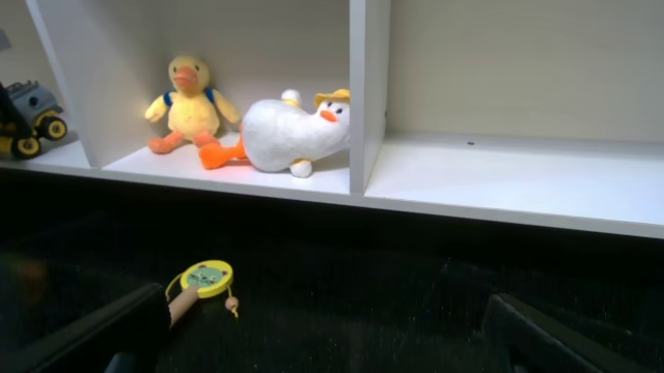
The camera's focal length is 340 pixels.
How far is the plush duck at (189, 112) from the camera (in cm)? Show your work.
Physical size ≈ 11.3 cm
Edge pixels: (179, 57), (196, 145)
Apparent size = √((196 − 179)² + (145 − 57)²) = 90 px
Depth = focal length × physical size ÷ apparent size = 340 × 11.3 ÷ 90 = 42.7 cm
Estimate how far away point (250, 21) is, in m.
0.439
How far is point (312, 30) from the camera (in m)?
0.428
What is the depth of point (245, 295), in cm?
33.1
